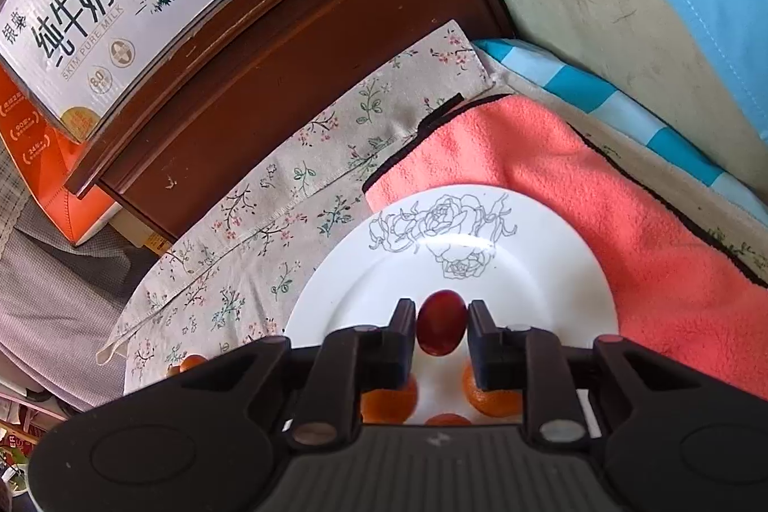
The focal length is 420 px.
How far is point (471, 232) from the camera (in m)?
0.233
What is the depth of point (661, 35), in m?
0.194
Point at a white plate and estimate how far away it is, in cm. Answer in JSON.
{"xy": [492, 244], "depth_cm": 22.4}
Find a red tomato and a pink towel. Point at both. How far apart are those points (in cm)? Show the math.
Red tomato: pixel (442, 321), depth ≈ 13.3 cm
Pink towel: pixel (686, 300), depth ≈ 14.7 cm
Gap in the image plane ≈ 10.0 cm
Depth gap = 14.7 − 13.3 = 1.4 cm
Distance = √(gap in the image plane² + depth gap²) = √(10.0² + 1.4²) = 10.1 cm
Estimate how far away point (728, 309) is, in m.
0.128
